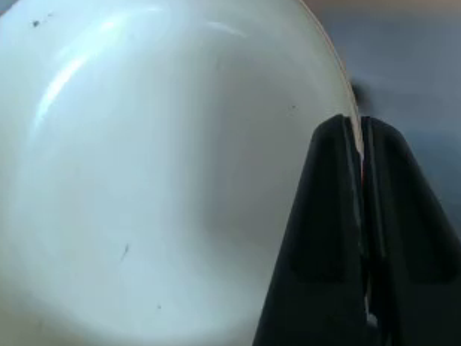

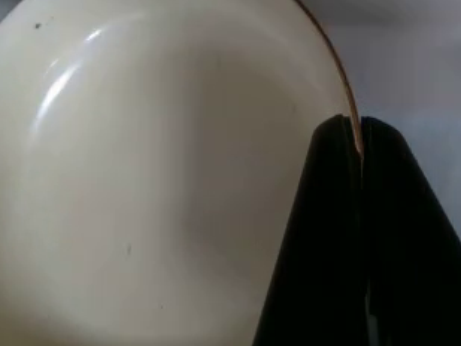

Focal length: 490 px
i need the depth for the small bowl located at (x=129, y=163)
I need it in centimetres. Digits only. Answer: 17.8
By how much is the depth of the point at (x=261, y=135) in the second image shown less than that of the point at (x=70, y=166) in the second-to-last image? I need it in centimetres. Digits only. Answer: 2.4
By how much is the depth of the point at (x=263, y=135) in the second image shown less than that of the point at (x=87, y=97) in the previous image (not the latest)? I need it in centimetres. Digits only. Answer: 2.4
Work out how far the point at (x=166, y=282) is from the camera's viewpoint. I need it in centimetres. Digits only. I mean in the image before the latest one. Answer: 16.9
